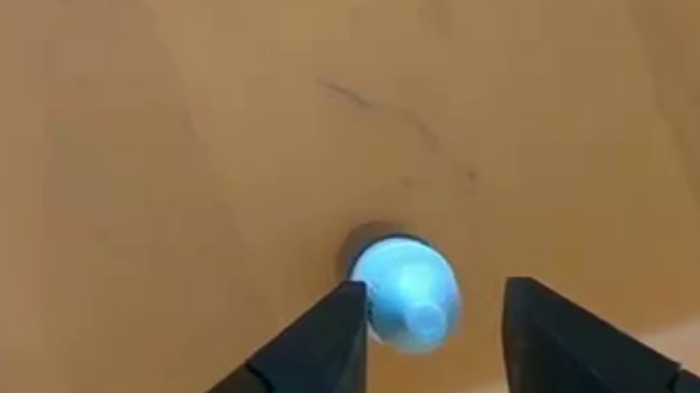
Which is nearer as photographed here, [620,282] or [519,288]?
[519,288]

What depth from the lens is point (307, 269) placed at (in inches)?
5.76

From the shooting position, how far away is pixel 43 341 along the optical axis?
14.7 cm

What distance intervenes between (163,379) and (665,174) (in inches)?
4.58

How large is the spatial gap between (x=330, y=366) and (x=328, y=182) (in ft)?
0.24

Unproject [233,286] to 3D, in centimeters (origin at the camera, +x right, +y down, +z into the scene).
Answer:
(-2.5, 1.9, 14.6)

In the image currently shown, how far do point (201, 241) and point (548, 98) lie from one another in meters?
0.08

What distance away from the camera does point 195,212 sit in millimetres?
146

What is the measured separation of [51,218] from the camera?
5.73 inches

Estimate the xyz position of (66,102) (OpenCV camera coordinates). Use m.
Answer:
(-0.060, -0.020, 0.144)

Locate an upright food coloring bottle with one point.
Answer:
[404, 290]

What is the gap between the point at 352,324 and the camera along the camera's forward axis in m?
0.09

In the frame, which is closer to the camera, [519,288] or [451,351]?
[519,288]

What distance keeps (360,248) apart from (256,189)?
25mm

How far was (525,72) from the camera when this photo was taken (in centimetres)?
14.5

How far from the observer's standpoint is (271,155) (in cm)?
14.5

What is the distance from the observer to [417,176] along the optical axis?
146mm
